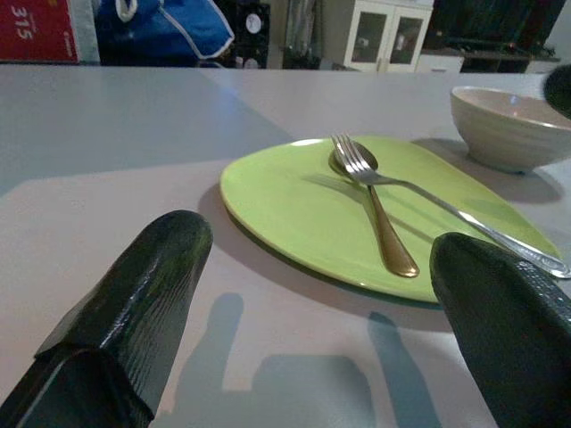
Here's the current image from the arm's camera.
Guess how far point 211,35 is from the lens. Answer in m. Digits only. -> 0.788
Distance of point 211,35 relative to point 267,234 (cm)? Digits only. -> 71.3
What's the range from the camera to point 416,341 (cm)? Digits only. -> 18.0
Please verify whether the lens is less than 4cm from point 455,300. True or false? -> False.
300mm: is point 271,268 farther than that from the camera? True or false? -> False.
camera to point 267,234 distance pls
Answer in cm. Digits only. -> 22.0
